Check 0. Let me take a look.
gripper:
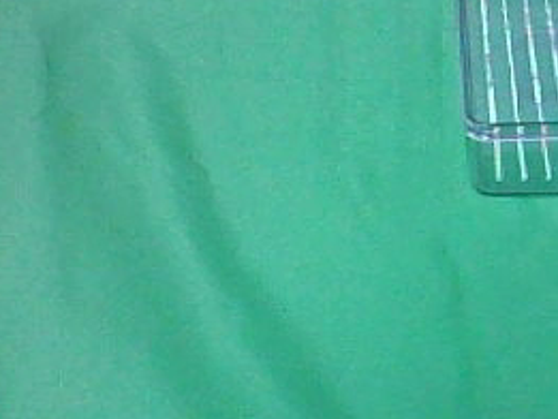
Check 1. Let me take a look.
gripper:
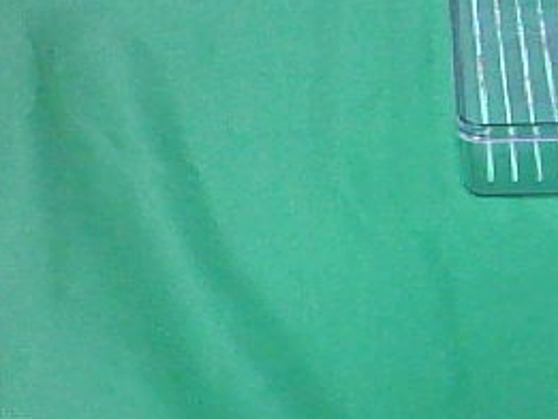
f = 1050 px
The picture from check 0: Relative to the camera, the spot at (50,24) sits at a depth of 55.1 cm.
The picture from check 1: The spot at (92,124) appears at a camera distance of 50.4 cm.
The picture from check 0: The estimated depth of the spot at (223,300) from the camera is 43.4 cm.
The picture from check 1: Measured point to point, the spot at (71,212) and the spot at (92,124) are 5.1 cm apart.
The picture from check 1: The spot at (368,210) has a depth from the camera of 45.6 cm.
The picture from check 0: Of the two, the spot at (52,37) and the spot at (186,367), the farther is the spot at (52,37).
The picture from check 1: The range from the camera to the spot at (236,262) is 44.6 cm.
